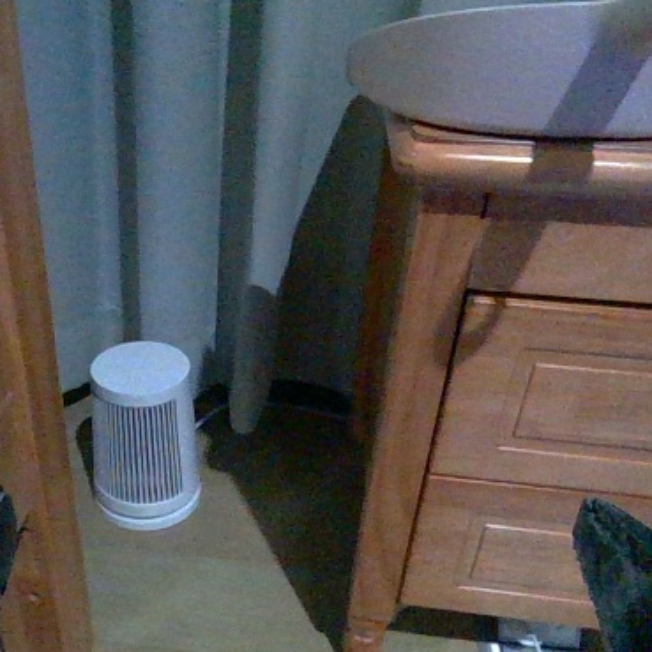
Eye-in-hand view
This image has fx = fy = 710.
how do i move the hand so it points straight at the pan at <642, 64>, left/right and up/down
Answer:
Just 186 millimetres right and 29 millimetres up.
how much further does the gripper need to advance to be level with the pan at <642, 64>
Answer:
Roughly 280 millimetres.
